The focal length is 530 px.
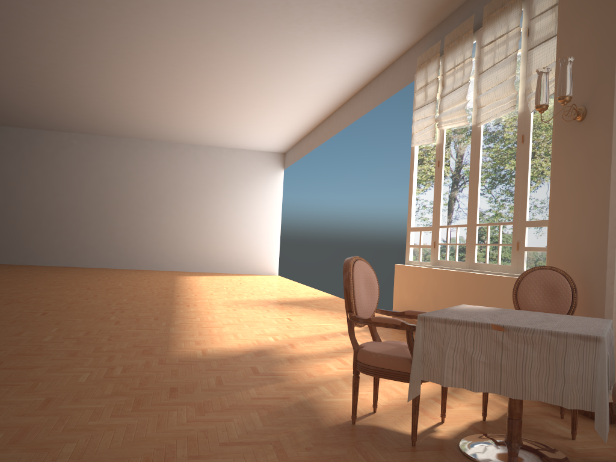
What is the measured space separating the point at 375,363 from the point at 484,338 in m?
0.65

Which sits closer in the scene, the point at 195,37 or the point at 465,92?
the point at 465,92

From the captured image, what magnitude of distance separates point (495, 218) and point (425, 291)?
57.1 inches

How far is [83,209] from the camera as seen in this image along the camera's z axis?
630 inches

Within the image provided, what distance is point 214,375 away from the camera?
3874 millimetres

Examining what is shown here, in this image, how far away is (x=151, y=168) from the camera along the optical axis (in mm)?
16475

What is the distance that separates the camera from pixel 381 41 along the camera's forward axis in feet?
25.3

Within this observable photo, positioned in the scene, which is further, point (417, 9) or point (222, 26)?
point (222, 26)

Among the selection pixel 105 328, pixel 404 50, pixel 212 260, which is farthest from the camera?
pixel 212 260

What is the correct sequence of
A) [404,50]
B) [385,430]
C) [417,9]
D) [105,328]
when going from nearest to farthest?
[385,430] < [105,328] < [417,9] < [404,50]

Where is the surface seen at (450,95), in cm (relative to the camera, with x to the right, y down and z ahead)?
(168, -167, 628)

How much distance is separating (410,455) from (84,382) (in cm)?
217

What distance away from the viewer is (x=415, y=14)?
22.3ft

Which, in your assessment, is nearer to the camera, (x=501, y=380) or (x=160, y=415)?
(x=501, y=380)

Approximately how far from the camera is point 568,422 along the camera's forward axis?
3.21 metres

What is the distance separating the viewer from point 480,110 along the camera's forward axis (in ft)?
18.5

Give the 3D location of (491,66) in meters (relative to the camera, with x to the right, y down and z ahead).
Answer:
(1.88, -1.75, 5.45)

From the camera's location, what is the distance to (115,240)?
16.2 meters

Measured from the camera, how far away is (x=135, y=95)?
11.4 metres

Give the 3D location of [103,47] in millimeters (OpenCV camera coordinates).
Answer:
(-3304, -3059, 8604)

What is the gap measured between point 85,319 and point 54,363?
229 centimetres

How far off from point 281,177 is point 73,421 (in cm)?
1495

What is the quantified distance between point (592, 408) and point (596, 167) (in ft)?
5.99
